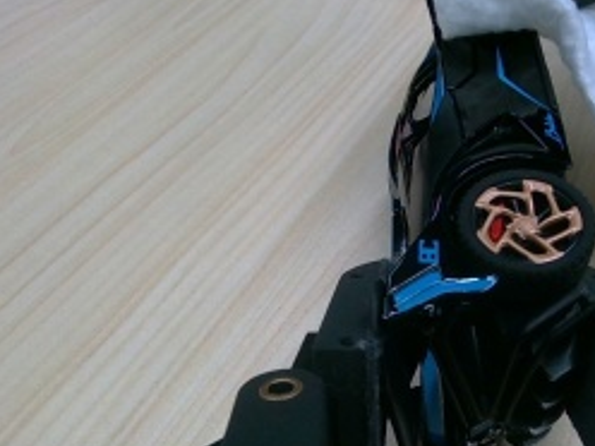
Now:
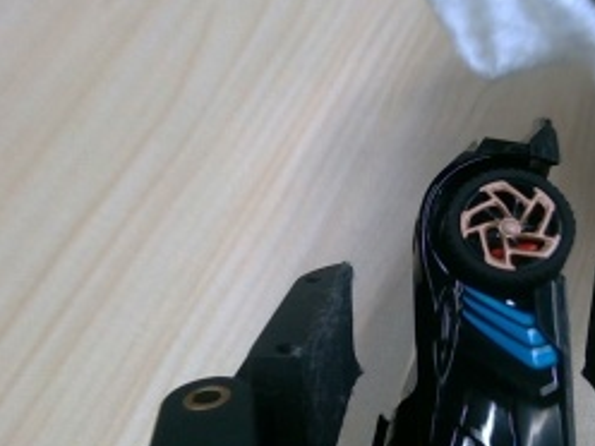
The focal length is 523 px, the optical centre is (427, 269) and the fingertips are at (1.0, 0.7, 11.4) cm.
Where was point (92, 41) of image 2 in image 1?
[160, 48]
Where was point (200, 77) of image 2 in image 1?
[244, 72]
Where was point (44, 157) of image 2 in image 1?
[100, 121]
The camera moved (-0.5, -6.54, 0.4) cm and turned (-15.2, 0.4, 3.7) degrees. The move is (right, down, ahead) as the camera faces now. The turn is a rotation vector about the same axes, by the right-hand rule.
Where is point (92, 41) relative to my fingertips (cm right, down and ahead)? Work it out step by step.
Same point in image 1: (160, 48)
Lens distortion: small
Without the rotation = (160, 48) rotated by (15.2, -0.4, -3.7) degrees = (90, -120)
Disparity in y = -120 - 41 = -161 px
Pixels from centre = -120 - 269 = -389 px
Depth = (focal length * move down - pixels from centre * move ahead) / disparity = (523 * (-6.54) - (-389) * 0.4) / (-161) = (-3420.42 - (-155.6)) / (-161) = -3264.82 / (-161) = 20.3 cm
Right of the camera: about -13.2 cm
Down from the camera: about -8.9 cm
Offset = (right, down, depth) - fingertips = (-13.2, -8.9, 20.3) - (1.0, 0.7, 11.4) = (-14.2, -9.6, 8.9) cm
Between the fingers? no
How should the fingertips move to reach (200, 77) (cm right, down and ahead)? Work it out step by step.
Same point in image 1: (244, 72)
Lens distortion: small
Without the rotation = (244, 72) rotated by (15.2, -0.4, -3.7) degrees = (193, -94)
Disparity in y = -94 - 77 = -171 px
Pixels from centre = -94 - 269 = -363 px
Depth = (focal length * move down - pixels from centre * move ahead) / disparity = (523 * (-6.54) - (-363) * 0.4) / (-171) = (-3420.42 - (-145.2)) / (-171) = -3275.22 / (-171) = 19.2 cm
Right of the camera = (x - centre x) * depth / focal length = (200 - 427) * 19.2 / 523 = -8.3 cm
Down from the camera = (y - centre y) * depth / focal length = (77 - 269) * 19.2 / 523 = -7.0 cm
Offset = (right, down, depth) - fingertips = (-8.3, -7.0, 19.2) - (1.0, 0.7, 11.4) = (-9.3, -7.7, 7.8) cm
Between the fingers? no
